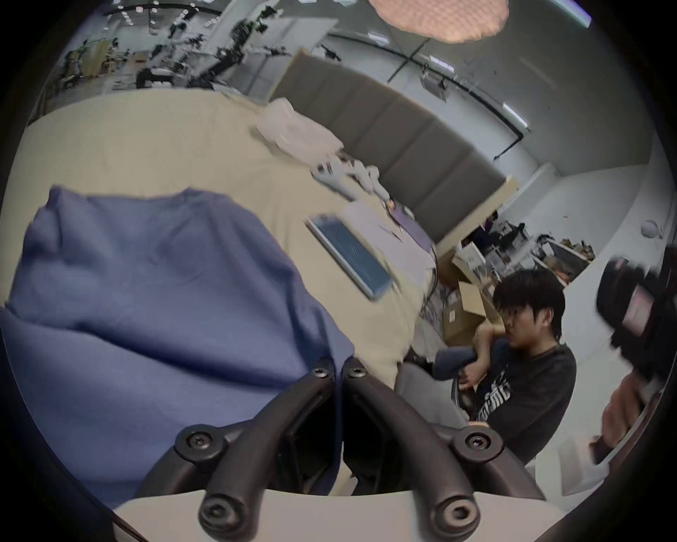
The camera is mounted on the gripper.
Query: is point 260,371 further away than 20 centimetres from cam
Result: nope
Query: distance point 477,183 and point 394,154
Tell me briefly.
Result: About 29.9 centimetres, straight-line.
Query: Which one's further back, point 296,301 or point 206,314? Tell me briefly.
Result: Point 296,301 is more distant.
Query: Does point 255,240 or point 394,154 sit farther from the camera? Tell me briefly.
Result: Point 394,154 is the farther one.
